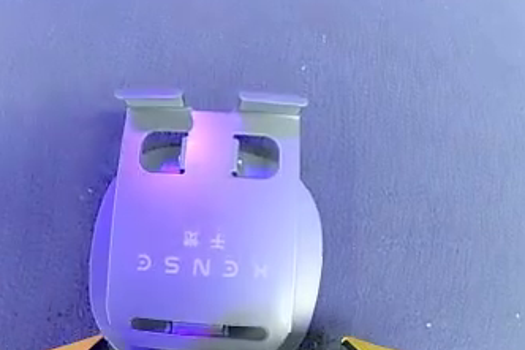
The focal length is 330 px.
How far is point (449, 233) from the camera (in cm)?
11.8
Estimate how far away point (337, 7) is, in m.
0.130
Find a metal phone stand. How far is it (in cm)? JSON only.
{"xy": [207, 247], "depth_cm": 9.9}
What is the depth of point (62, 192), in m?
0.120
